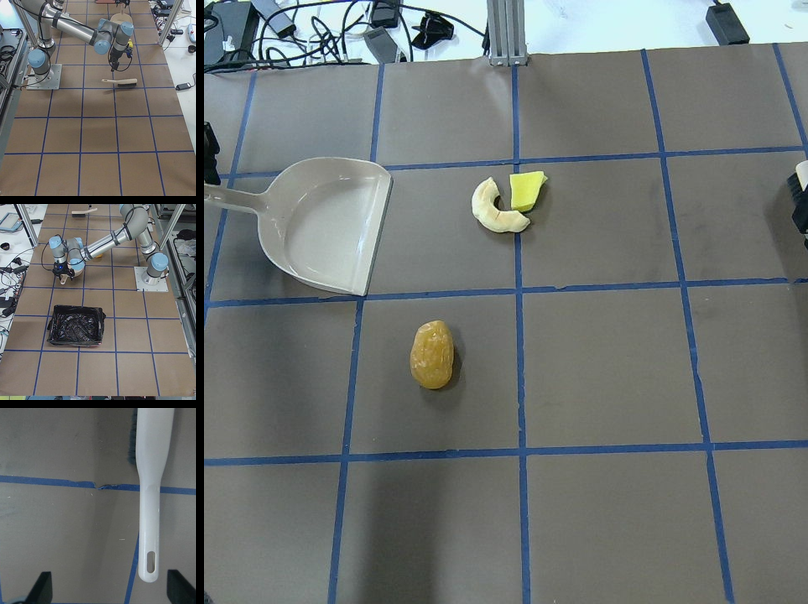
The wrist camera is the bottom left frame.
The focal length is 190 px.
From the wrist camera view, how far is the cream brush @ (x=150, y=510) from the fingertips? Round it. 0.10m.
